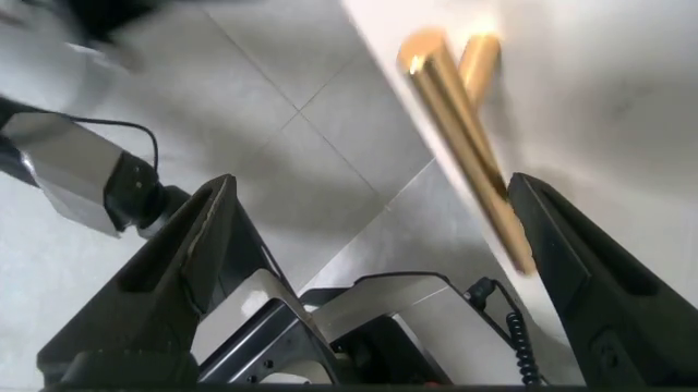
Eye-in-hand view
> How far is the spot at pixel 94,257 from me, looking through this camera?
65.8 cm.
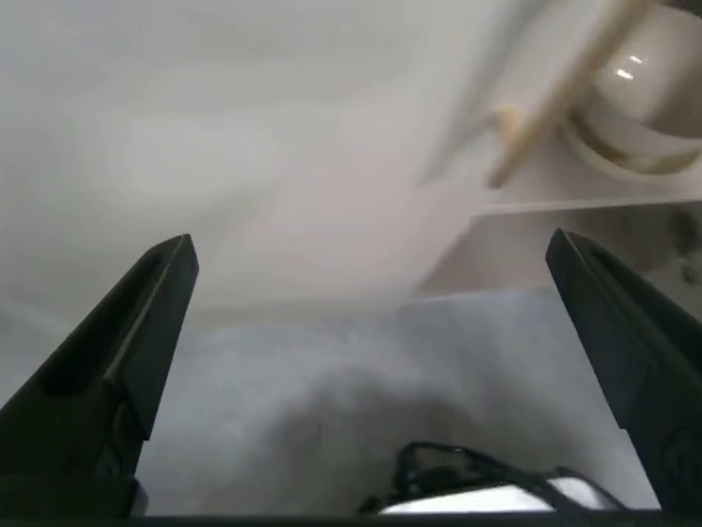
> How far is the spot at pixel 620,196 from me, looking through this camera?
44.6 cm.
